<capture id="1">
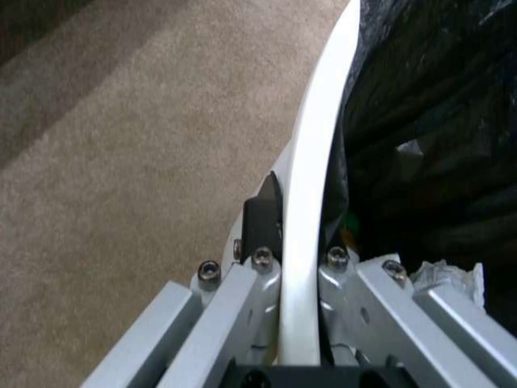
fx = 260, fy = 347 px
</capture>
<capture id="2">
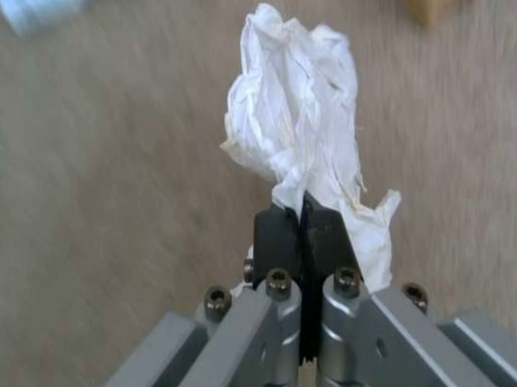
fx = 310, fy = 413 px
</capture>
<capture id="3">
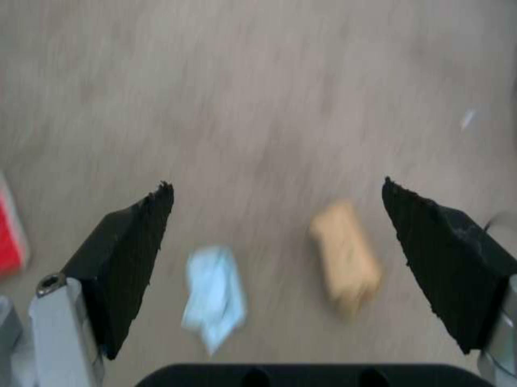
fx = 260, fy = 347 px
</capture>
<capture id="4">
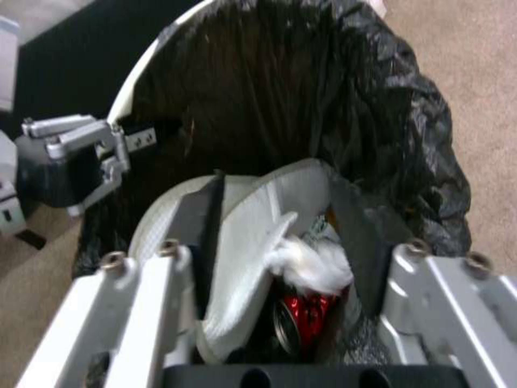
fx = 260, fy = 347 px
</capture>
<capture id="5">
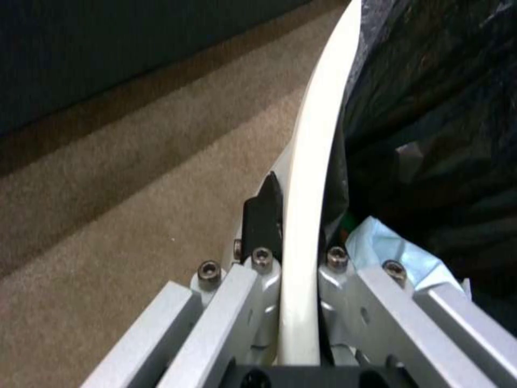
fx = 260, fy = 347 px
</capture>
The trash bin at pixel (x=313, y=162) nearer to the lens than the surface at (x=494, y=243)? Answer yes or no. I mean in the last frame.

Yes

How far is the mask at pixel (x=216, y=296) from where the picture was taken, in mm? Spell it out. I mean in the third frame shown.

Four hundred seventy-six millimetres

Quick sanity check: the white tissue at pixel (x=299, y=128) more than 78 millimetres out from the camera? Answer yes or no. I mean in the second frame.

Yes

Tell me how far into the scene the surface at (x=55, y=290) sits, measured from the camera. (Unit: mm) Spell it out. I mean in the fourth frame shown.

Six hundred thirty-eight millimetres

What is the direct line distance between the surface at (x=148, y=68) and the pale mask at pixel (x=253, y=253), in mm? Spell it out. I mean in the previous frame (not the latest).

One hundred fifty-five millimetres

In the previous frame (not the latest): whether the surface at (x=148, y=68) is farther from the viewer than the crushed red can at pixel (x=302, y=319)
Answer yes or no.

No

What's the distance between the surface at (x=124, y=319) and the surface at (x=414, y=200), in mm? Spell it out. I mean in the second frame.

One hundred sixty-four millimetres

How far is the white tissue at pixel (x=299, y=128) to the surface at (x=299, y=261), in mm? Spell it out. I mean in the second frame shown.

Forty-five millimetres

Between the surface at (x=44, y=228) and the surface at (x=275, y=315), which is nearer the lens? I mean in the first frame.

The surface at (x=275, y=315)

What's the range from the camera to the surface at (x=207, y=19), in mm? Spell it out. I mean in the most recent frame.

Three hundred millimetres

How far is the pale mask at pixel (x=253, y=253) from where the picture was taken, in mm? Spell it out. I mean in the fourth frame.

Two hundred sixty-one millimetres

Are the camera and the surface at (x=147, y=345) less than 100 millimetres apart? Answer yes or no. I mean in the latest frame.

Yes

